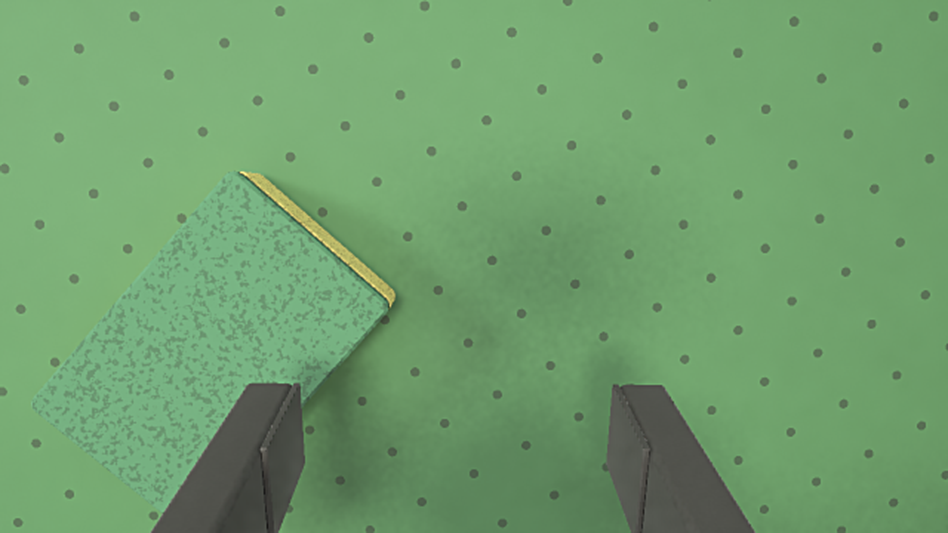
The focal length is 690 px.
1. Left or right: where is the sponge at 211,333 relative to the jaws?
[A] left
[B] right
A
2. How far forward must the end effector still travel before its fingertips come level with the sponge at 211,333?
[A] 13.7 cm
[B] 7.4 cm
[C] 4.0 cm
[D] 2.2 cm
C
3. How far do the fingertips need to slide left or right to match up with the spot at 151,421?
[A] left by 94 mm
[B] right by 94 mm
A
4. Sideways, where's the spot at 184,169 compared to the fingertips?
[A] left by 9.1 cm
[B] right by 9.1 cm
A
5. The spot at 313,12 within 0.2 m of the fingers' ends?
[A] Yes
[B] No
A
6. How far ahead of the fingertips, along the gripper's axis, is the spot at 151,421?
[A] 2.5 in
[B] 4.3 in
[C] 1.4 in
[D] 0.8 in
C
